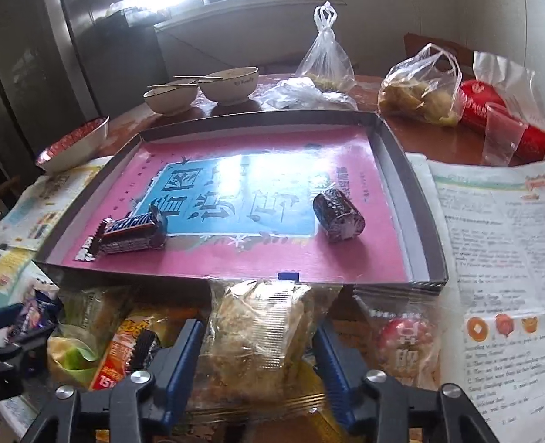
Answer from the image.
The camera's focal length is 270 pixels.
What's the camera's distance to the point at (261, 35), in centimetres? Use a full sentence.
Seen from the camera, the point at (261, 35) lies at a depth of 105 centimeters.
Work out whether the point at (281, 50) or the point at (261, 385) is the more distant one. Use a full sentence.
Seen from the camera, of the point at (281, 50) and the point at (261, 385) the further one is the point at (281, 50).
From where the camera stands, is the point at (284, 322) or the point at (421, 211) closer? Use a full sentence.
Comparing how far the point at (284, 322) and the point at (421, 211) are from the camera, the nearer is the point at (284, 322).
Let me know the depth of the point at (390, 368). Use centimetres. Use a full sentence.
The camera sees the point at (390, 368) at a depth of 9 centimeters.
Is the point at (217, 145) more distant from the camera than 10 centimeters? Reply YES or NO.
YES.
